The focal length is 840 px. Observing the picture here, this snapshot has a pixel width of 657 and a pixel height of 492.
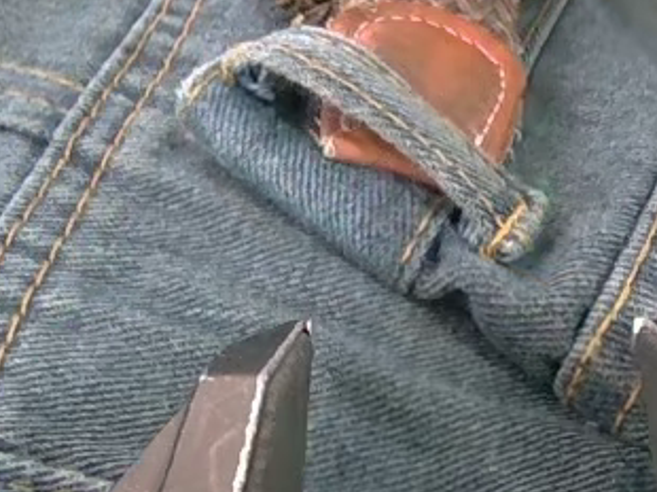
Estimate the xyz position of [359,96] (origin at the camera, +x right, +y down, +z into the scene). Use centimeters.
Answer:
(0.4, -2.0, 11.3)

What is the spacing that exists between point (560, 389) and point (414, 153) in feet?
0.120

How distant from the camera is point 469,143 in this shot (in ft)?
0.385

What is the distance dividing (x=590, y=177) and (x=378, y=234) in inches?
1.38

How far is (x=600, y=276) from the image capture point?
0.111 metres

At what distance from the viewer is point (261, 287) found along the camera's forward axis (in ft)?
0.383

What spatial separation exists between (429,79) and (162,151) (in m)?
0.041

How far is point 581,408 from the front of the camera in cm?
10.4

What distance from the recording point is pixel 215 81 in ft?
0.412

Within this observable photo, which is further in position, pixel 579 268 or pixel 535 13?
pixel 535 13

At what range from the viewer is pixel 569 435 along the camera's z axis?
0.339 feet

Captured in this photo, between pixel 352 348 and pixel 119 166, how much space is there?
0.148 feet

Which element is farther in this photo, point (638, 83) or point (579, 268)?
point (638, 83)

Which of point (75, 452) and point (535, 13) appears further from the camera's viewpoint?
point (535, 13)

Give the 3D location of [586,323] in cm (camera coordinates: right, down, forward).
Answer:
(3.4, 1.0, 10.7)

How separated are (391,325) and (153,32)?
0.068m

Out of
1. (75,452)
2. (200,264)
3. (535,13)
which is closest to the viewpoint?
(75,452)

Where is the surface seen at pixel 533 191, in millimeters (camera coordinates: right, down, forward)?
(29, -8, 119)

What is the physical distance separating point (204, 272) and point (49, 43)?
0.170 ft

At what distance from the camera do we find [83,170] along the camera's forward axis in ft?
0.411

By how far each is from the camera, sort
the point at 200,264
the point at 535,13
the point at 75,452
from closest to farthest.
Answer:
the point at 75,452, the point at 200,264, the point at 535,13

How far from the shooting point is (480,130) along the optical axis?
121 millimetres

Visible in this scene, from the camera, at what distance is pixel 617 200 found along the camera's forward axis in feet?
0.398
